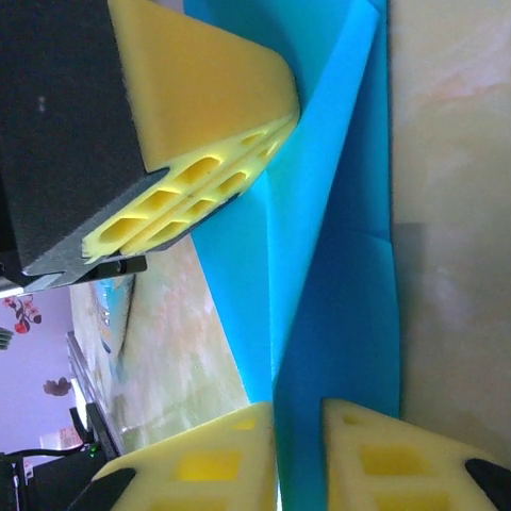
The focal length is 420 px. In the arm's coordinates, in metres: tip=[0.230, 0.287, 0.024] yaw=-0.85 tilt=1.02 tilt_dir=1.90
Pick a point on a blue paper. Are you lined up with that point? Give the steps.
Blue paper: pixel (320, 277)
Going straight down, the gripper lands at: (299, 418)
Error right in the picture ≈ -0.001 m
Error up in the picture ≈ 0.032 m
Picture right, in the arm's axes = (cos(yaw), sin(yaw)) = (cos(-0.85), sin(-0.85)) = (0.660, -0.751)
Picture up, in the arm's axes = (-sin(yaw), cos(yaw)) = (0.751, 0.660)
Move = error right × picture right + error up × picture up = -0.001 × (0.660, -0.751) + 0.032 × (0.751, 0.660) = (0.023, 0.022) m
Goal = tip + move = (0.230, 0.287) + (0.023, 0.022) = (0.253, 0.309) m
Distance to move = √(0.023² + 0.022²) = 0.032 m
Lined up (within 0.02 m)? 0.032 ≥ 0.02, so no
